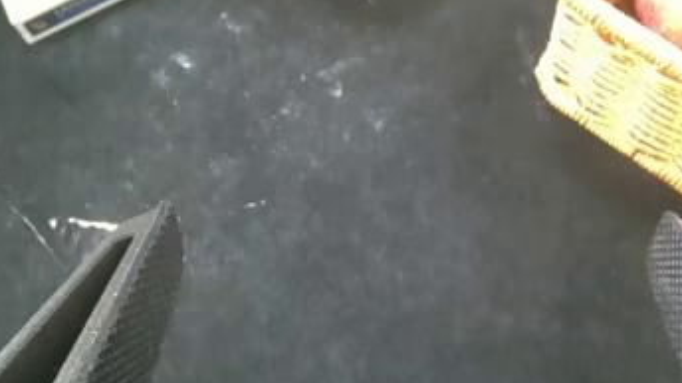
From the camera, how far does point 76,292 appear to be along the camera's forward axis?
0.335 ft

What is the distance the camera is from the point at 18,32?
0.402 meters

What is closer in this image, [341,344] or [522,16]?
[341,344]

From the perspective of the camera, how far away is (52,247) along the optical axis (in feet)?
1.061

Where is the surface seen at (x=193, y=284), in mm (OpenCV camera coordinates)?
(-69, 44, 302)

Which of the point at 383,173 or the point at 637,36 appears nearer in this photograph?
the point at 637,36

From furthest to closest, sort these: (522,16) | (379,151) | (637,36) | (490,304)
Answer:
(522,16), (379,151), (490,304), (637,36)

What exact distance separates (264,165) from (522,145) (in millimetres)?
128

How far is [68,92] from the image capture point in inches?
14.70

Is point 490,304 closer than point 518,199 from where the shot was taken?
Yes

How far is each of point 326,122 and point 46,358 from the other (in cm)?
25.5

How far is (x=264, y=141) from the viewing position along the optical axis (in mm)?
337

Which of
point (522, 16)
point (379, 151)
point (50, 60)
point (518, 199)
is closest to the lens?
point (518, 199)

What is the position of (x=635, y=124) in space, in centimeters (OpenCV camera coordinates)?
(13.1, -3.0, 28.6)

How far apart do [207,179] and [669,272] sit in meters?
0.253

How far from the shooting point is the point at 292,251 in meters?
0.304

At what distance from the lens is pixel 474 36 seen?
351mm

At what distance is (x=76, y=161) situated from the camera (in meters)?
0.348

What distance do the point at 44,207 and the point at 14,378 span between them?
27.2cm

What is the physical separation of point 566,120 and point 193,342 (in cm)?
20.7

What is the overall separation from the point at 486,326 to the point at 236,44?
0.210m

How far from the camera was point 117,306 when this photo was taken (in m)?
0.101

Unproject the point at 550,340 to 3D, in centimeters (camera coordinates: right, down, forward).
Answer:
(8.9, 6.3, 26.4)
